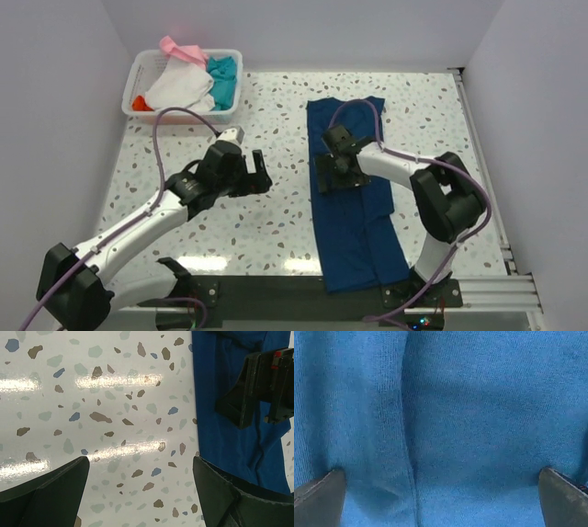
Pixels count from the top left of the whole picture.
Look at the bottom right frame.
**Euclidean distance, fingertips → the blue cloth at [505, 354] in centimetres? Format: JSON**
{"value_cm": 6.0}

